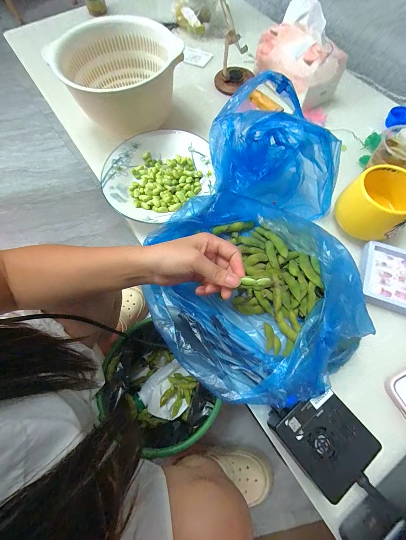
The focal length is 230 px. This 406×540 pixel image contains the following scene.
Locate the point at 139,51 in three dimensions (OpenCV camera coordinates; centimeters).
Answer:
(-11.8, -41.0, 43.5)

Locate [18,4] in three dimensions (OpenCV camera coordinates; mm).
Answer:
(-1028, -1483, 1296)

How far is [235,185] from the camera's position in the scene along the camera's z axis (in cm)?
36.0

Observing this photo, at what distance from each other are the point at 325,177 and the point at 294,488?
2.362ft

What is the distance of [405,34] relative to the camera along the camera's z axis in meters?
0.652

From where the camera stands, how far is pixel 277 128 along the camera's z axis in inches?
11.63

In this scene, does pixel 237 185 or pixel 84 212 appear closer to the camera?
pixel 237 185

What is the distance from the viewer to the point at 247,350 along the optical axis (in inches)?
11.56

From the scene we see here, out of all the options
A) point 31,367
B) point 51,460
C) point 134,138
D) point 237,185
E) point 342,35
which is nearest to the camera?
point 51,460

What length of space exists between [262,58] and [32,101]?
3.639ft

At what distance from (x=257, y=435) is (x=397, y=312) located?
0.519m

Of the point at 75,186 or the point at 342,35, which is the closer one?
the point at 342,35

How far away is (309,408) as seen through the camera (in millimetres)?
238

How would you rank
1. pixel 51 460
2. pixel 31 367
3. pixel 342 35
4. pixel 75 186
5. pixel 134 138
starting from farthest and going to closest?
pixel 75 186 → pixel 342 35 → pixel 134 138 → pixel 31 367 → pixel 51 460

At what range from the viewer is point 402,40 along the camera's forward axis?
0.648 m

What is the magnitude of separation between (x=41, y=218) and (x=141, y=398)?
76.9 centimetres

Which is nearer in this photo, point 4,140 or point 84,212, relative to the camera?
point 84,212

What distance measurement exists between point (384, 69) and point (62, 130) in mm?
1167

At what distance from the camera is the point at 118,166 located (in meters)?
0.398

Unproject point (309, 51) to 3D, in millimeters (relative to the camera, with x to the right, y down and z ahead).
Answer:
(188, -387, 410)

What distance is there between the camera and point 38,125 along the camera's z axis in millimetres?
1005

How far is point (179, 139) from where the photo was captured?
414 millimetres

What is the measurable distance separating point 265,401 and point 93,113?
48.9cm
